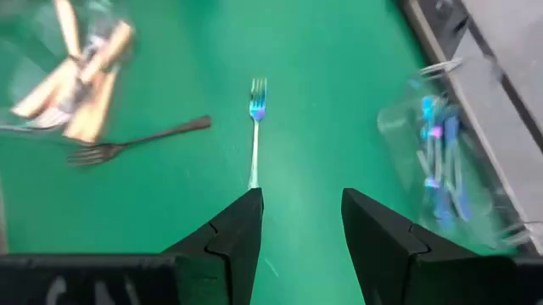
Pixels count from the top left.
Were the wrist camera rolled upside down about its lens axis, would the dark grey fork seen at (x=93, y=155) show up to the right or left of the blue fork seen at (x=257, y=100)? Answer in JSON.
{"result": "right"}
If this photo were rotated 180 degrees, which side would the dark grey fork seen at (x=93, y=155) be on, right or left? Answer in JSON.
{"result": "right"}
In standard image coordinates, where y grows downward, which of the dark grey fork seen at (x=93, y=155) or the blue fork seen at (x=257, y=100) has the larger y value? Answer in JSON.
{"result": "the dark grey fork"}
